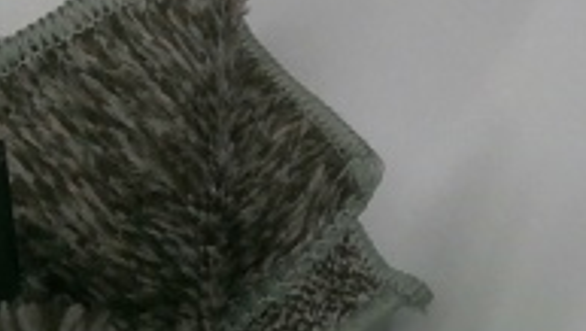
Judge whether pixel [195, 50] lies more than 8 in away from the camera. Nope
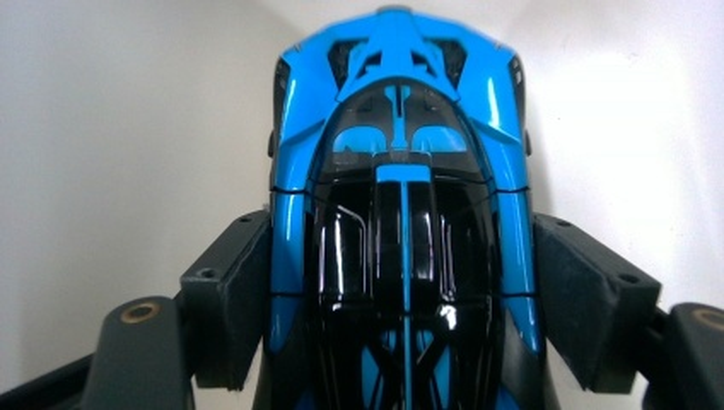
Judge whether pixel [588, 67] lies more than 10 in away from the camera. Nope
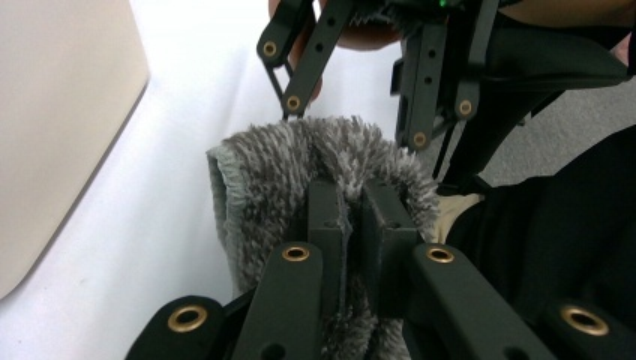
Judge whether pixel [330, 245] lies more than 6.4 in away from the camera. Nope
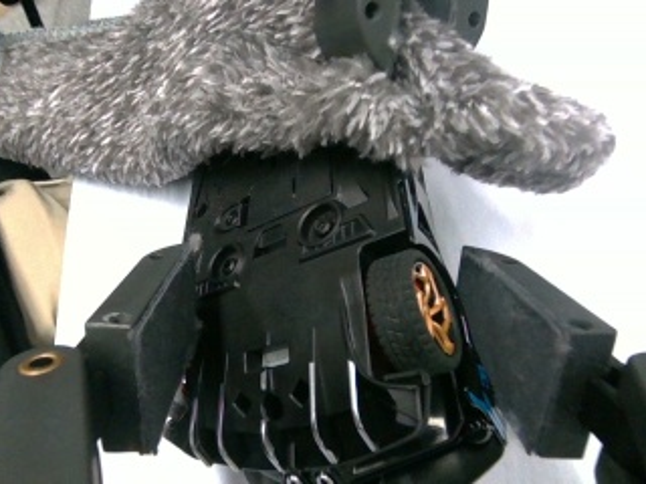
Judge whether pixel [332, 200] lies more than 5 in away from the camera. Nope
